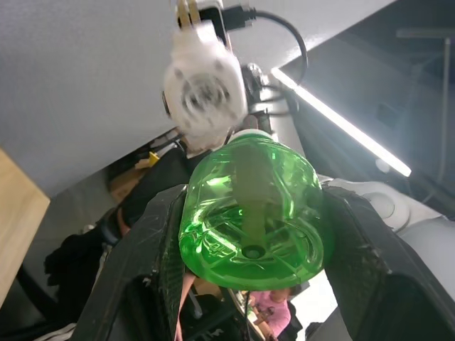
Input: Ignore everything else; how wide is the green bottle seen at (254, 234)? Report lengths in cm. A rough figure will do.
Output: 4
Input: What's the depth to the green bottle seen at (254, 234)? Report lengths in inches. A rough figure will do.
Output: 3
